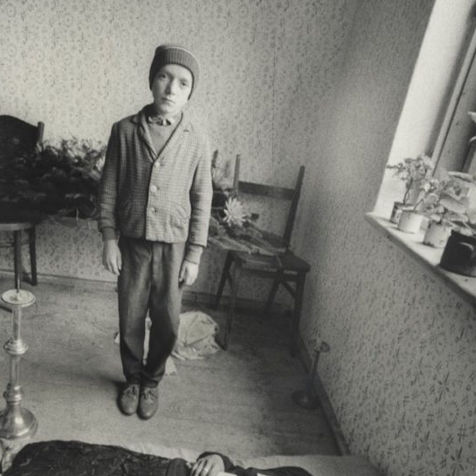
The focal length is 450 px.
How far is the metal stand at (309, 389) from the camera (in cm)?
243.4
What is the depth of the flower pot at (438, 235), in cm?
171.8
